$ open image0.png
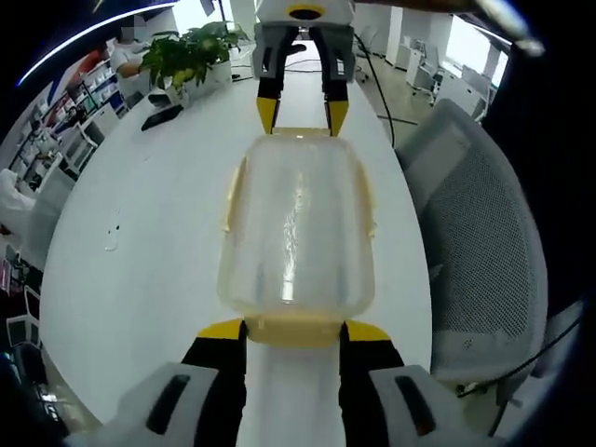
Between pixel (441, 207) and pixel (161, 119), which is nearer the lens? pixel (441, 207)
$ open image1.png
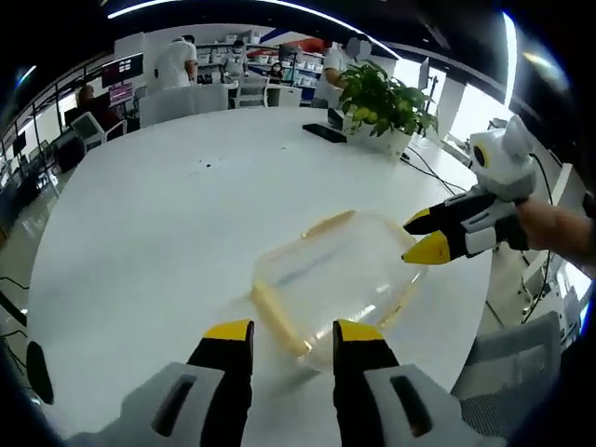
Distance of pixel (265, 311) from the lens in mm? 187 millimeters
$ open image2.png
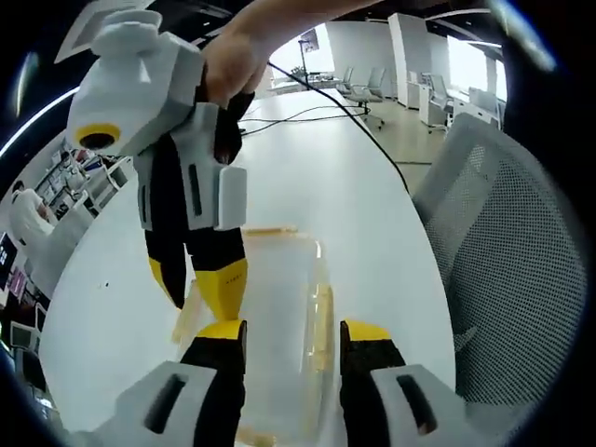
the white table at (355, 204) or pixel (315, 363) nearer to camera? pixel (315, 363)
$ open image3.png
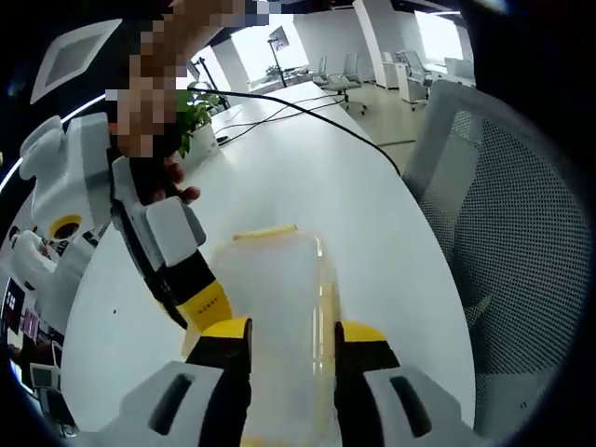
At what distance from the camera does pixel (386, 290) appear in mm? 181 millimeters
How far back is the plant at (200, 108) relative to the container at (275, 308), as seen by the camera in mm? 325 millimeters
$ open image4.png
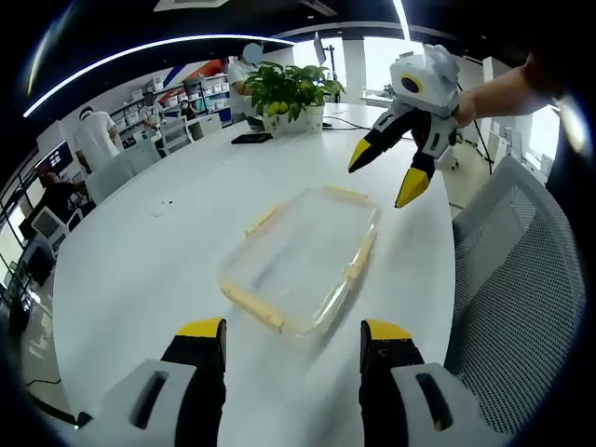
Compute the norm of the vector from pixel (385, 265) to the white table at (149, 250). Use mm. 399 millimeters
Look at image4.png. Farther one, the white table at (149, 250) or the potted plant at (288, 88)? the potted plant
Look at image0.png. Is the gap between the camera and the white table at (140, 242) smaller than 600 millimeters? yes
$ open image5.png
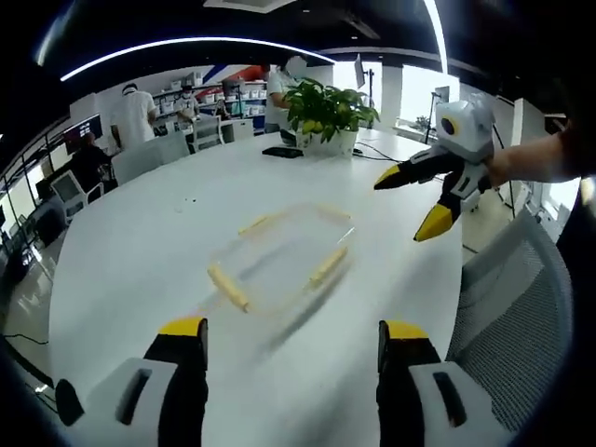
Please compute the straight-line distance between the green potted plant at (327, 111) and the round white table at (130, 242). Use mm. 761 millimeters
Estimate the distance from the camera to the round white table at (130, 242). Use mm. 325 millimeters
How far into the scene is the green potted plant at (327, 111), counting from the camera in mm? 648 millimeters
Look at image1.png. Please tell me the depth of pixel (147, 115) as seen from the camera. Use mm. 609 millimeters
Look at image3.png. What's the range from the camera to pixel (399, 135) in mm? 1919 millimeters
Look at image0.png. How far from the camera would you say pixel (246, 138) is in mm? 387 millimeters
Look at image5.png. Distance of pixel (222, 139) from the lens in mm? 2822 millimeters
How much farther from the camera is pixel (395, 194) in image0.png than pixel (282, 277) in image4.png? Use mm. 73 millimeters
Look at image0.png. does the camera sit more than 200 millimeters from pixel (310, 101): yes
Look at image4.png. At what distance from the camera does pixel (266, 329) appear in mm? 190 millimeters
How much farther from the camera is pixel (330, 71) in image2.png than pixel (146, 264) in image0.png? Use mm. 3208 millimeters
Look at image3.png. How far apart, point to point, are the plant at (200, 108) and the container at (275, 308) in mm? 679 millimeters
